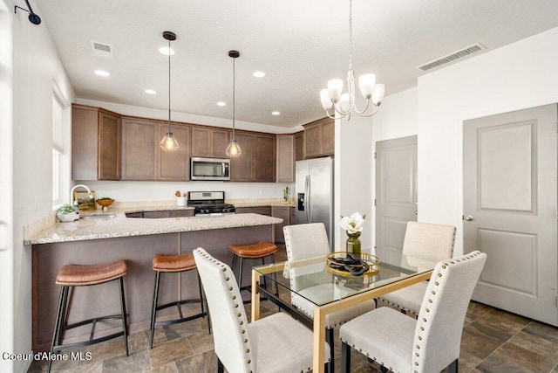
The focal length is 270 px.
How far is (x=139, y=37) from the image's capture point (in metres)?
2.54

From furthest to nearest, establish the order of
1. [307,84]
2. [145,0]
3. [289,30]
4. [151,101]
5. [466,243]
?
[151,101]
[307,84]
[466,243]
[289,30]
[145,0]

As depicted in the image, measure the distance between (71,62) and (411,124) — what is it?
437cm

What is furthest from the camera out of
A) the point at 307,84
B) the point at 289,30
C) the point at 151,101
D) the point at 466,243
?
the point at 151,101

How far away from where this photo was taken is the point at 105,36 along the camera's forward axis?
8.27ft

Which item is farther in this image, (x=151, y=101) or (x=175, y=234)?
(x=151, y=101)

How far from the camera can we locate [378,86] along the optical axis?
2002 millimetres

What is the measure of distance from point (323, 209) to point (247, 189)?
2.09 meters

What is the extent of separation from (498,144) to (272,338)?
115 inches

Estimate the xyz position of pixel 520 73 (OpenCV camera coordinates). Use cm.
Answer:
(235, -110, 260)

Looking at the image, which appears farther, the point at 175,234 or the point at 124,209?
the point at 124,209

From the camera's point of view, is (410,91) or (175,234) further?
(410,91)

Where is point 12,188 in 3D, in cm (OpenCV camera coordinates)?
(-164, 1, 164)

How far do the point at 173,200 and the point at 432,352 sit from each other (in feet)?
15.5

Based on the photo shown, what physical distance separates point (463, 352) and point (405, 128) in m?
2.82

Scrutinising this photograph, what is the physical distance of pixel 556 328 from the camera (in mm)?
2389

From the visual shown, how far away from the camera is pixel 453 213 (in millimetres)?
3096

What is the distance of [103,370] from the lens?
1.84 metres

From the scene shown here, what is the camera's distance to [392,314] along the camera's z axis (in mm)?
1645

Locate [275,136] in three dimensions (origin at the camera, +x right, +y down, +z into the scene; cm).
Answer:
(-7, -108, 581)

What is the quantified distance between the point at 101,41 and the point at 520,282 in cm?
474

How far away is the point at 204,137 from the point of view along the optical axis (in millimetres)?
5012

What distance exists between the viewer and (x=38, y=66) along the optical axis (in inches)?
85.6
